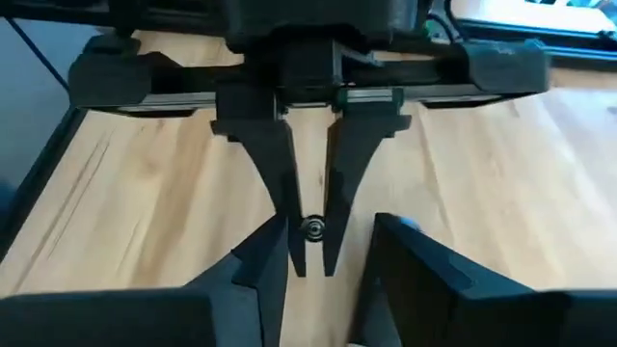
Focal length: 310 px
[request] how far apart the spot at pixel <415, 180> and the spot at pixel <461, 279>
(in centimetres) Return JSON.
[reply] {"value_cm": 25.9}
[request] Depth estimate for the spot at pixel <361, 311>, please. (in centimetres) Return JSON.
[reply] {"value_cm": 23.5}
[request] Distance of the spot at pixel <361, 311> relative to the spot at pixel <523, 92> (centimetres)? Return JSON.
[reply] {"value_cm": 18.5}
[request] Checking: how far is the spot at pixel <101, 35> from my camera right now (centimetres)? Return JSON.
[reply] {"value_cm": 38.3}
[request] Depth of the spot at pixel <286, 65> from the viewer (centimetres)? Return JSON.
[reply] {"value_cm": 11.3}
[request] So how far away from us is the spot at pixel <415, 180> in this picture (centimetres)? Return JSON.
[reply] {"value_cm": 31.0}
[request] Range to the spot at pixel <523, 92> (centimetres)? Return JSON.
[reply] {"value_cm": 11.1}
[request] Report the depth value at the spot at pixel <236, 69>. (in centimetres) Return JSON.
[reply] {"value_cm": 12.2}
